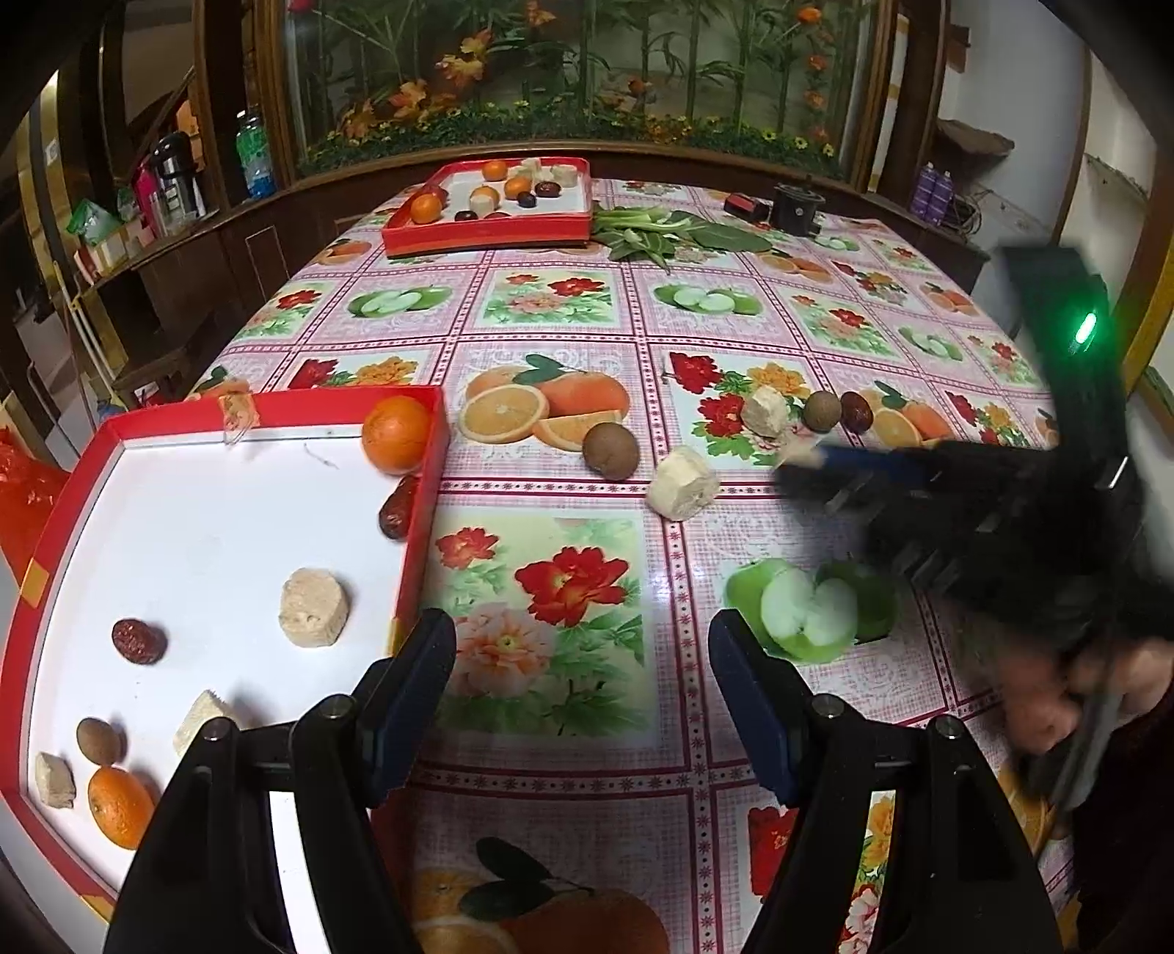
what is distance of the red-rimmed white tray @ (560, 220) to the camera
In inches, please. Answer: 13.7 inches or so.
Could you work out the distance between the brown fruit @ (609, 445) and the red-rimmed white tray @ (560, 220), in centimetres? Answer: The distance is about 27.5 centimetres.
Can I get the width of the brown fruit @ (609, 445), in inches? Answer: It measures about 0.9 inches.
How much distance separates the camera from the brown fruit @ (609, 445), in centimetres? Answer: About 19.1 centimetres from the camera.
